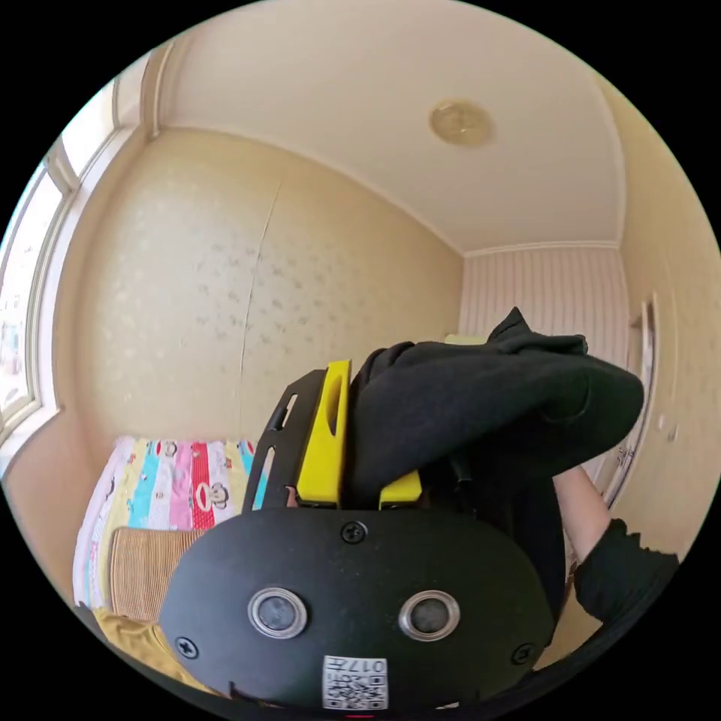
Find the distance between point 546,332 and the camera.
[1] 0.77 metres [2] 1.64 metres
[2]
